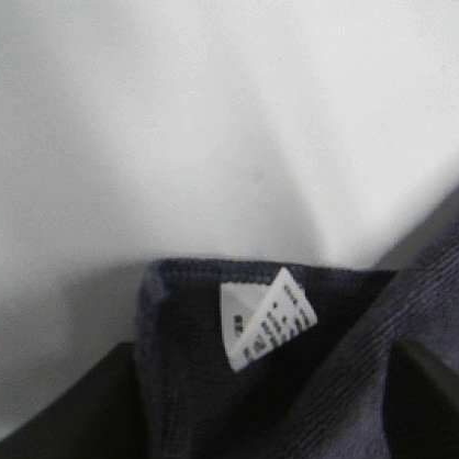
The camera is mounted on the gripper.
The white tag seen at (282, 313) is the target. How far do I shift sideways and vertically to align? 5 mm to the right, then 9 mm up
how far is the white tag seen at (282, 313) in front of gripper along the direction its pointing Approximately 16 mm
